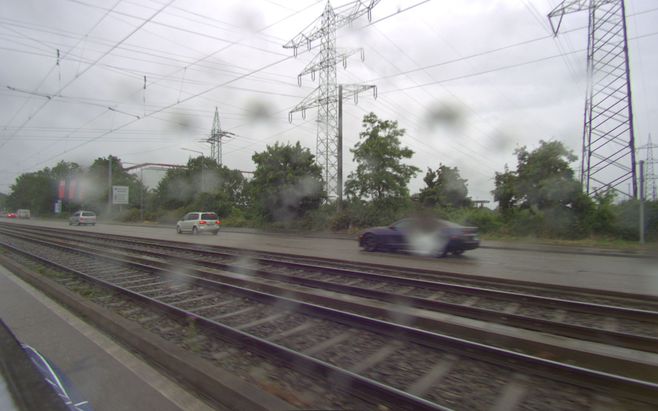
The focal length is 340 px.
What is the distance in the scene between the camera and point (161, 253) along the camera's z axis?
567 inches

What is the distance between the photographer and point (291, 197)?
28448 mm

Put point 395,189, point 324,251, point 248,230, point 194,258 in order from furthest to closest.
point 248,230
point 395,189
point 324,251
point 194,258

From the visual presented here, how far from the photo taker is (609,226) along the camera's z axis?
57.5ft

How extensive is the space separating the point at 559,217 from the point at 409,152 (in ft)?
34.4

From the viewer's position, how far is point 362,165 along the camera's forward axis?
93.9ft

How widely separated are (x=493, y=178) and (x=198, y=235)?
1997 centimetres

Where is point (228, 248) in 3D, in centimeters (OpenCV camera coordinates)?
(-433, 193, 1545)

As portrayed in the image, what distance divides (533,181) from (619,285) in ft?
43.5

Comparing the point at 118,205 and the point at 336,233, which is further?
the point at 118,205

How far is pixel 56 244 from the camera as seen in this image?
1774 cm

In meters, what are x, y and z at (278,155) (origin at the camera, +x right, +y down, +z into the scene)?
(-4.10, -4.23, 30.56)

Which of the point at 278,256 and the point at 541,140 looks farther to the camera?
the point at 541,140

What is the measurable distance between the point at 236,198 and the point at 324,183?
29.7m

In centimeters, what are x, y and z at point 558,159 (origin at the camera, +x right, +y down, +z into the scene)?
(1294, -239, 1889)

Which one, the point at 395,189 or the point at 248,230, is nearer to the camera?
the point at 395,189

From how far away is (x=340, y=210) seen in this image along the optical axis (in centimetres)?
2727

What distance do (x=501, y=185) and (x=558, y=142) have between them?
3615mm

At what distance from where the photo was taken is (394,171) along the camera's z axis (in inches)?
1040

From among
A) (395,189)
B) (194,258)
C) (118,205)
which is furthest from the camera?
(118,205)

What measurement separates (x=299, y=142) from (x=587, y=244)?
2294 centimetres

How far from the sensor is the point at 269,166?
29.7 metres

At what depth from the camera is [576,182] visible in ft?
58.1
